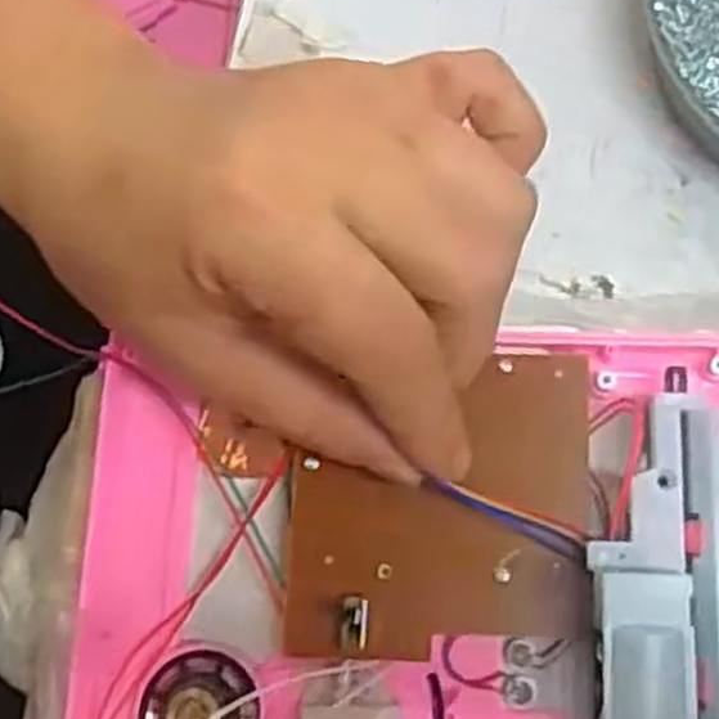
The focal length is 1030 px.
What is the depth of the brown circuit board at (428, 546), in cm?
25.4
